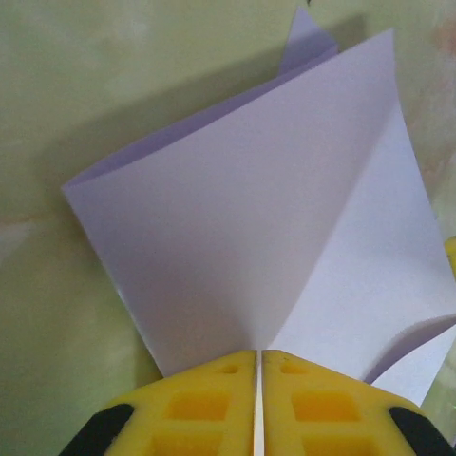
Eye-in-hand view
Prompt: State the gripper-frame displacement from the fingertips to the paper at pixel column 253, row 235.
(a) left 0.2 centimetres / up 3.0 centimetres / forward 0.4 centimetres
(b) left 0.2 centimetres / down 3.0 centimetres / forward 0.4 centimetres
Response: (a) left 0.2 centimetres / up 3.0 centimetres / forward 0.4 centimetres

